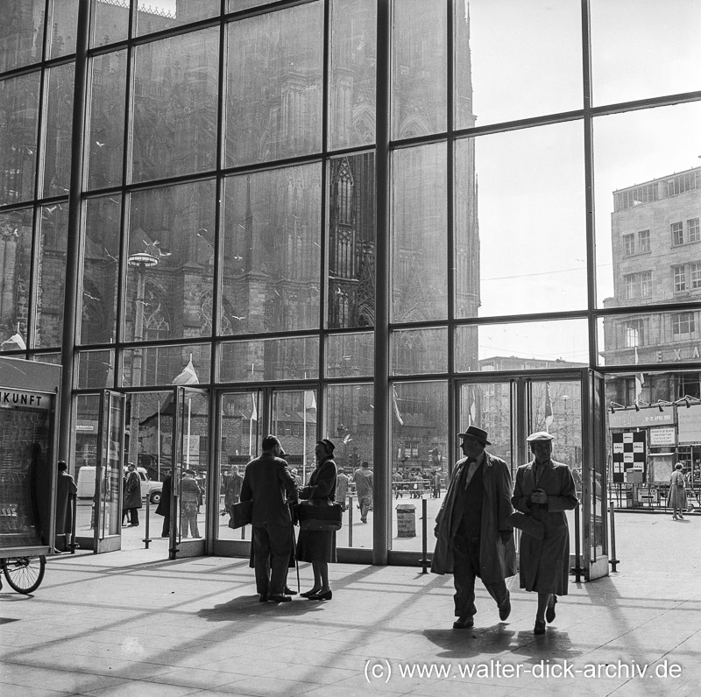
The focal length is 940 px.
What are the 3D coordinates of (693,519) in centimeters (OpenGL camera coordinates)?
(878, -438, -2395)

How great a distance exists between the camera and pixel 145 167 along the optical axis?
16.3 m

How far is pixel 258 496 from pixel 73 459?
7963 mm

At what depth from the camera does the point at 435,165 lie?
45.1ft

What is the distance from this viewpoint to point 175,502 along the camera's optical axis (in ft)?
45.6

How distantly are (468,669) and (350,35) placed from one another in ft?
36.1

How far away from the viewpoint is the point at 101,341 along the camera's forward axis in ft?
52.9

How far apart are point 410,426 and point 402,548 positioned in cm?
171

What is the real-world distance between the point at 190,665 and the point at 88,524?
1382 cm

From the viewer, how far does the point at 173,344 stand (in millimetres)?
15359

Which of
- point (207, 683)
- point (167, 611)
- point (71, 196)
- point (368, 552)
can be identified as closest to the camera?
point (207, 683)

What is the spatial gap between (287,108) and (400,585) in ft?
26.4

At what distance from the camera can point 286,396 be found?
47.3 feet

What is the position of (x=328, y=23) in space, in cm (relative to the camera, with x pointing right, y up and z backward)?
(-35, 514, -1478)

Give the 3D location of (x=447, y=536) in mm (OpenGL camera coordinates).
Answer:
(804, -1561, -7773)

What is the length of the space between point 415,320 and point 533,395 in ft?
6.75

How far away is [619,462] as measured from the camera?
107ft

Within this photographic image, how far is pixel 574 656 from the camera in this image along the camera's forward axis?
657 cm

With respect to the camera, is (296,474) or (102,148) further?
(102,148)

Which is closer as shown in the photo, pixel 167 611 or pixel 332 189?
pixel 167 611

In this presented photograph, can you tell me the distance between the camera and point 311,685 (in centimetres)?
571

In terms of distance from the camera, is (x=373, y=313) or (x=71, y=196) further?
(x=71, y=196)

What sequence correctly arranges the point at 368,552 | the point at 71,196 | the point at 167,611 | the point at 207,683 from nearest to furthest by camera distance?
1. the point at 207,683
2. the point at 167,611
3. the point at 368,552
4. the point at 71,196
